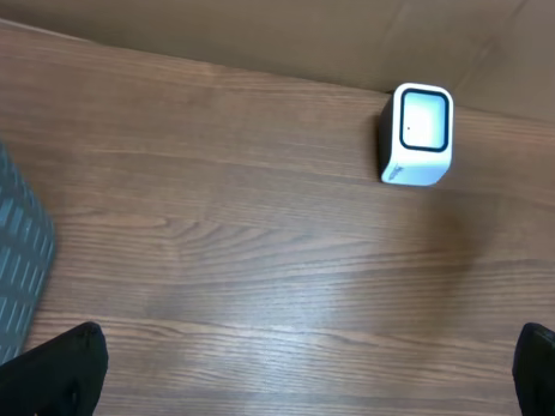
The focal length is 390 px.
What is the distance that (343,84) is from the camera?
0.619 meters

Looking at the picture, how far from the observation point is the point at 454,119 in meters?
0.625

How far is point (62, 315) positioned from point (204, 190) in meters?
0.214

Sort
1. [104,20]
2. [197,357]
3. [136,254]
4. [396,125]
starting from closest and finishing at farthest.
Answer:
[197,357] → [136,254] → [396,125] → [104,20]

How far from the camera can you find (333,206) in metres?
0.536

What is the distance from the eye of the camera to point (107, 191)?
0.501 m

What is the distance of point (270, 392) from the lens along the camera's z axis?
1.445ft

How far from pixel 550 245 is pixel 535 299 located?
0.315 feet

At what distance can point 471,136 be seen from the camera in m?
0.617

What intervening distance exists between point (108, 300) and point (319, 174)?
1.015 ft

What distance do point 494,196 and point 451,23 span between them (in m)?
0.265

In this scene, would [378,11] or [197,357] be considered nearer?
[197,357]

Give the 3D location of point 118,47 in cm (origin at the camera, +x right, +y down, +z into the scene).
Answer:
(-23.2, -23.5, 58.2)

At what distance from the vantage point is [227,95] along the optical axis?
578 millimetres

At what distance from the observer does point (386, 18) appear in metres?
0.502

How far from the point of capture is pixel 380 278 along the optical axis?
19.96 inches

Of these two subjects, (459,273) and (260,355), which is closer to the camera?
(260,355)

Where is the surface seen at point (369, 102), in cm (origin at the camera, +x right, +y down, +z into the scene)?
(14.8, -16.8, 61.1)

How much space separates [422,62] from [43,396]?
0.606 meters

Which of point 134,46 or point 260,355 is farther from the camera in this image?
point 134,46

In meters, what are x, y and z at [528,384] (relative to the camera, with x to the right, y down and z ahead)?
(0.054, 0.038, 0.079)

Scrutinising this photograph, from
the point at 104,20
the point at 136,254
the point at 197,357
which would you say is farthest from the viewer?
the point at 104,20

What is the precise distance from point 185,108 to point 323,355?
38.0cm
